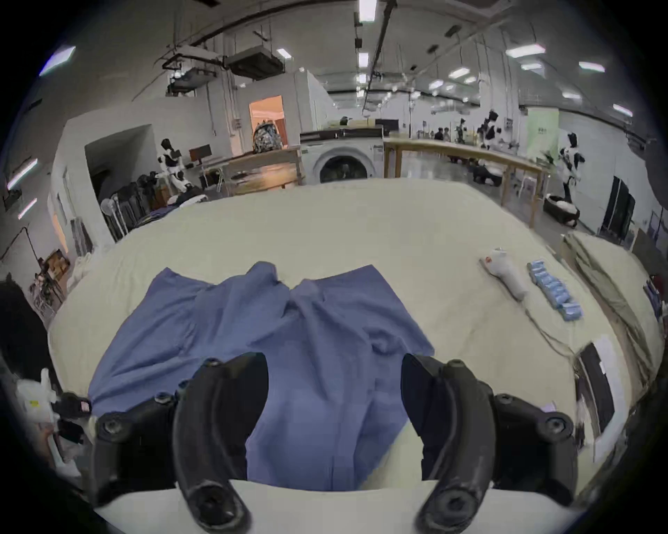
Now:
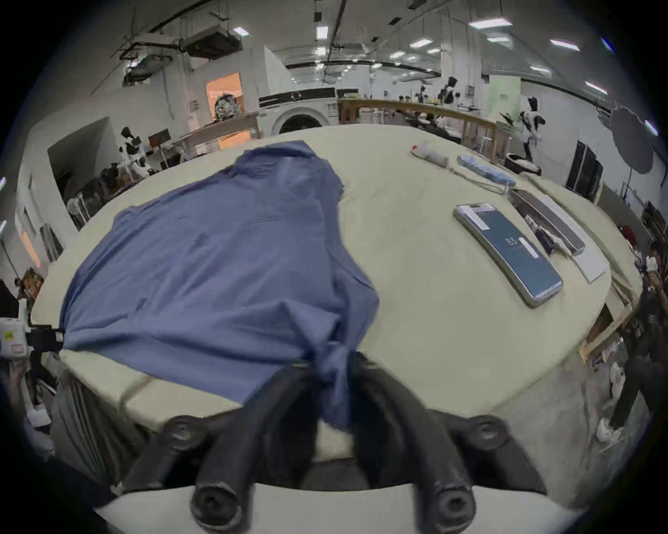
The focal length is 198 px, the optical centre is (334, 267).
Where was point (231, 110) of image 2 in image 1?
[270, 142]
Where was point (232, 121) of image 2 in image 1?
[272, 154]
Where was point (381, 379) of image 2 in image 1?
on the gripper
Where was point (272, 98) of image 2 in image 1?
[315, 135]
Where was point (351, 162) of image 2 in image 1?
[415, 296]
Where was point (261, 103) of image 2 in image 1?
[302, 139]
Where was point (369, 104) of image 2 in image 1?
[417, 148]
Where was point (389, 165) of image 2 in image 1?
[460, 307]
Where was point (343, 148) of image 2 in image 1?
[401, 246]
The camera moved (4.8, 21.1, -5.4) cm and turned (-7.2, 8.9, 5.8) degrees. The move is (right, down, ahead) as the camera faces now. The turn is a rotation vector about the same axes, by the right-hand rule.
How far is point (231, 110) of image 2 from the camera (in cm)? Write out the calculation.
Same point in image 1: (270, 142)
Lens distortion: too large to triangulate
Estimated depth ≈ 118.8 cm
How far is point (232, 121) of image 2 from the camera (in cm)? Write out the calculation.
Same point in image 1: (272, 154)
Lens distortion: too large to triangulate
Estimated depth ≈ 117.1 cm
